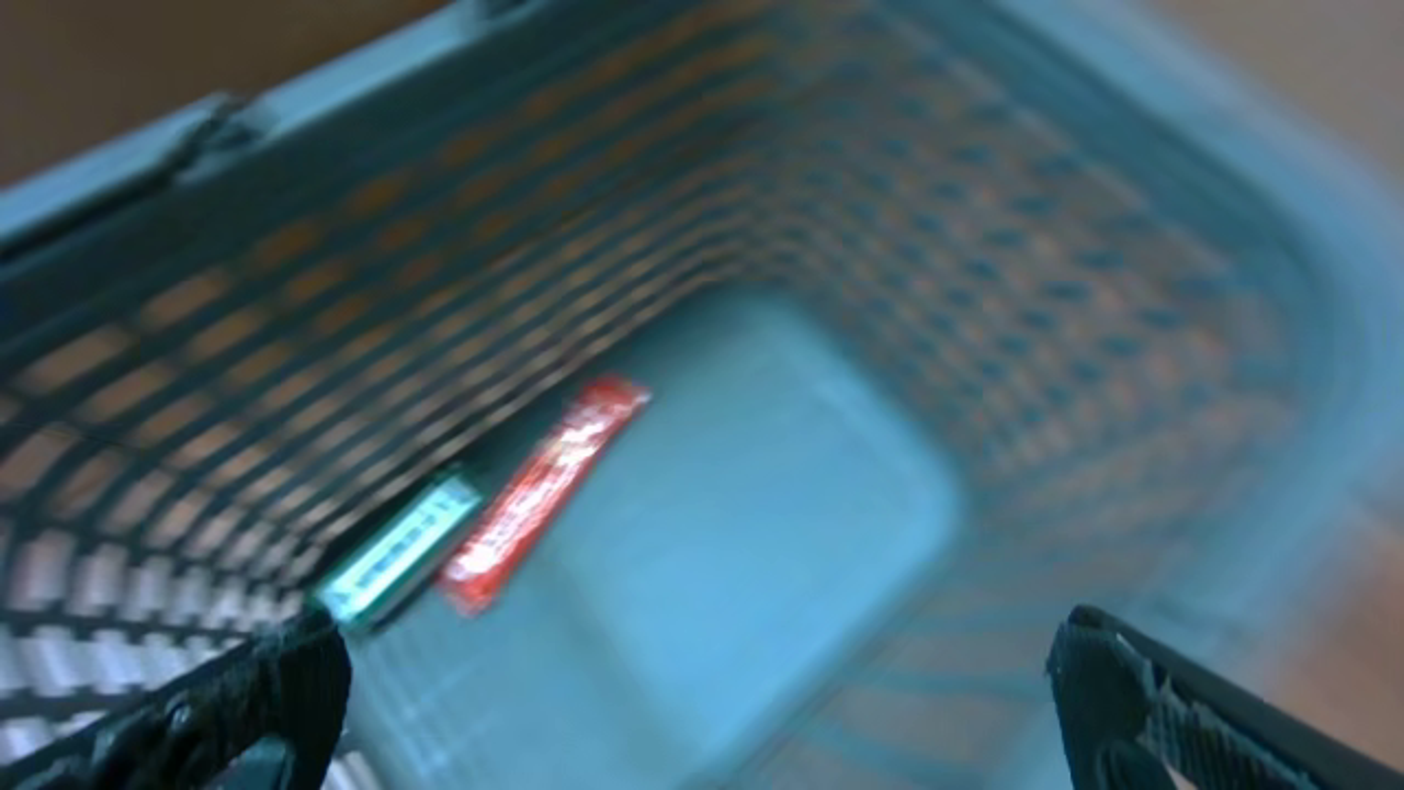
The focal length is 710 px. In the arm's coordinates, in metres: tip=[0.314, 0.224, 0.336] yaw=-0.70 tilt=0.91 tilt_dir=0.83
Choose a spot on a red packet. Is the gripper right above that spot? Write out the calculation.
Red packet: at (529, 503)
Spot straight below the gripper: (669, 721)
Error right in the image ~ -0.086 m
Error up in the image ~ 0.117 m
Image right, in the arm's axes = (cos(yaw), sin(yaw)) = (cos(-0.70), sin(-0.70)) = (0.765, -0.644)
Image up, in the arm's axes = (-sin(yaw), cos(yaw)) = (0.644, 0.765)
Move = error right * image right + error up * image up = -0.086 * (0.765, -0.644) + 0.117 * (0.644, 0.765) = (0.010, 0.145) m
New position = tip + move = (0.314, 0.224) + (0.010, 0.145) = (0.324, 0.369) m
Distance to move = sqrt(0.010**2 + 0.145**2) = 0.145 m
Lined up (within 0.02 m)? 0.145 >= 0.02, so no
